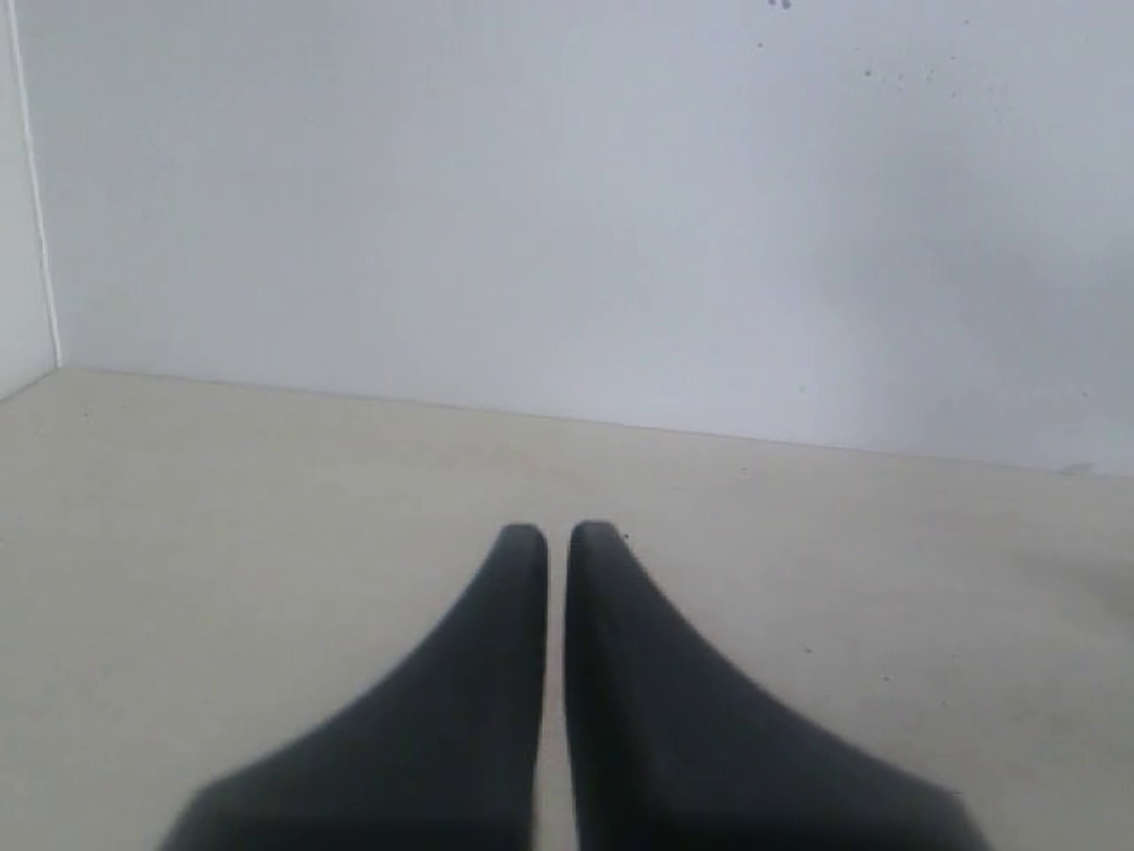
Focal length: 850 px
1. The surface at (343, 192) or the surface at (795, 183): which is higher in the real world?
the surface at (795, 183)
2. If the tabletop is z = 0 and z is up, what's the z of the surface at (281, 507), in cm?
approximately 0.0 cm
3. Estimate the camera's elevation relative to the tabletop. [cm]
approximately 30.0 cm
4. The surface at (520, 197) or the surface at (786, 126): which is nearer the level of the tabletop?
the surface at (520, 197)
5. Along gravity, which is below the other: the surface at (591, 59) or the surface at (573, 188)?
the surface at (573, 188)
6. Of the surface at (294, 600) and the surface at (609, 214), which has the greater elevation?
the surface at (609, 214)
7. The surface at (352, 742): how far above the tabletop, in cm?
approximately 24.6 cm
